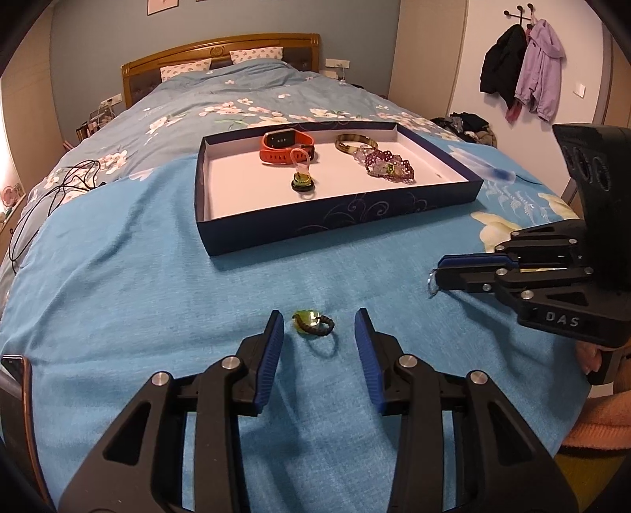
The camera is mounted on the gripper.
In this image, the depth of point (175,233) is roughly 18 centimetres.
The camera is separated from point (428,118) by 185 centimetres.
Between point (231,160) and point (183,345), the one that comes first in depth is point (183,345).
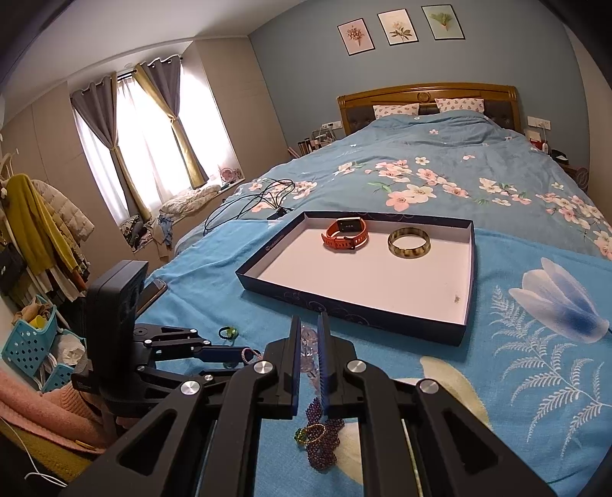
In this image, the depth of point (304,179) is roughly 111 centimetres.
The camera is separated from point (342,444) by 14 centimetres.
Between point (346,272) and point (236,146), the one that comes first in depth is point (346,272).
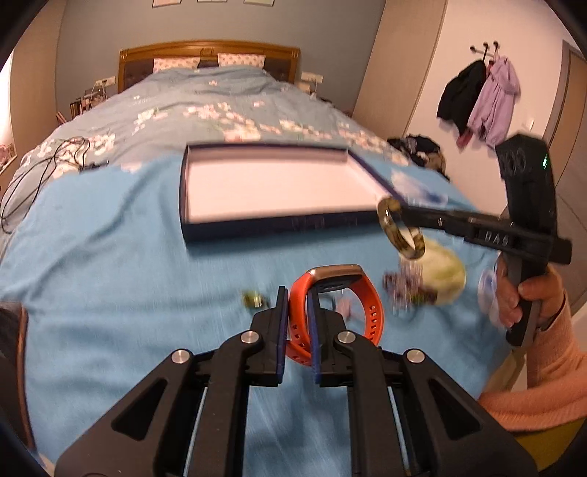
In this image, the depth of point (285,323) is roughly 9 centimetres.
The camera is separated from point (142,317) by 14 centimetres.
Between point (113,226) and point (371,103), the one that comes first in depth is point (113,226).
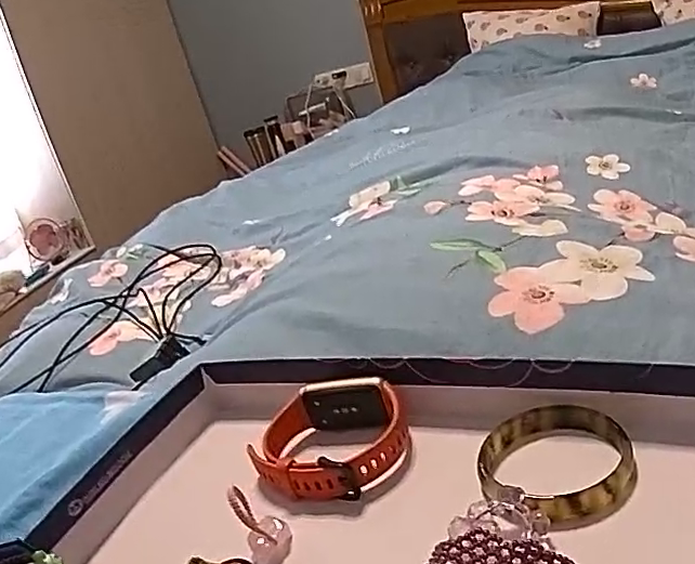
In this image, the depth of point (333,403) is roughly 31 centimetres.
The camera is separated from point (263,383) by 35 centimetres.
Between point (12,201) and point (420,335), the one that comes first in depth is point (420,335).
